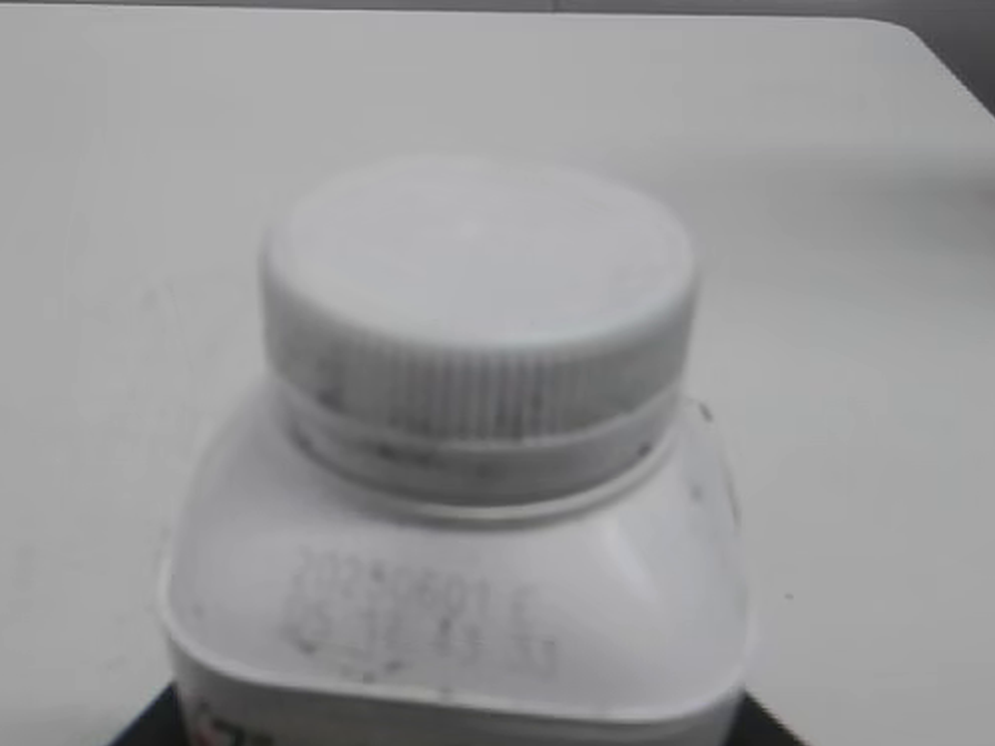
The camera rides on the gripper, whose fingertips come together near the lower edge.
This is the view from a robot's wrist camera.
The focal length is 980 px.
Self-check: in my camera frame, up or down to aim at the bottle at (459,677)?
up
